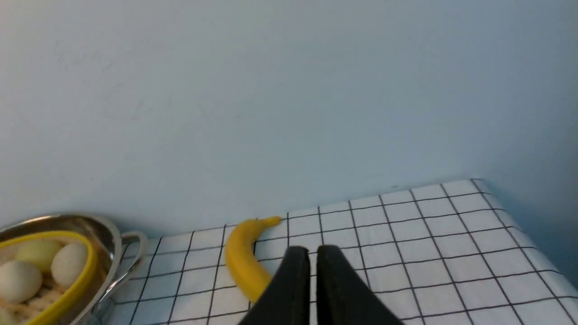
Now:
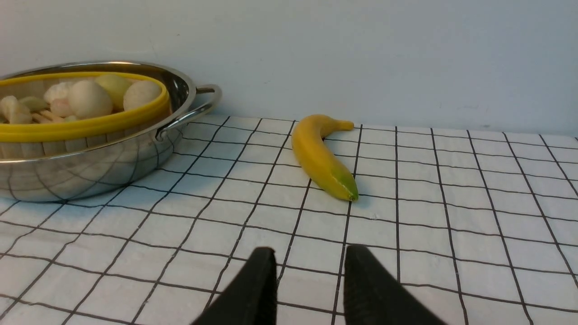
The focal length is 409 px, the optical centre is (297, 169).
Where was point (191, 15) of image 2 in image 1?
[99, 163]
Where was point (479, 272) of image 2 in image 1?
out of view
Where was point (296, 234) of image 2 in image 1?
out of view
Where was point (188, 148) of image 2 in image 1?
[126, 293]
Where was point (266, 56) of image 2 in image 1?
[181, 180]
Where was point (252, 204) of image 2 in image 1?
out of view
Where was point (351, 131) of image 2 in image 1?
[279, 225]
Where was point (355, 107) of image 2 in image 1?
[276, 201]
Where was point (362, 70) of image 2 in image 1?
[274, 171]
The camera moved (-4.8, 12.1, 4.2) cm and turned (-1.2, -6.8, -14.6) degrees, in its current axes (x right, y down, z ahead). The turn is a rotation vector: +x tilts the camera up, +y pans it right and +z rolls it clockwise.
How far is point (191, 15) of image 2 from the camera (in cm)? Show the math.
In image 1: (99, 163)
Lens distortion: small
With the camera's turn undone = (99, 163) rotated by (1.2, 6.8, 14.6) degrees = (164, 113)
Parallax in y = 113 - 15 = 98 px
Pixels from centre = 113 - 169 = -56 px
Depth = (focal length * move down - pixels from centre * move ahead) / parallax = (409 * 12.1 - (-56) * 4.2) / 98 = (4948.9 - (-235.2)) / 98 = 5184.1 / 98 = 52.9 cm
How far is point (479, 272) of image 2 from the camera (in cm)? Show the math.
In image 1: out of view, so can't triangulate
Depth ~ 34.6 cm
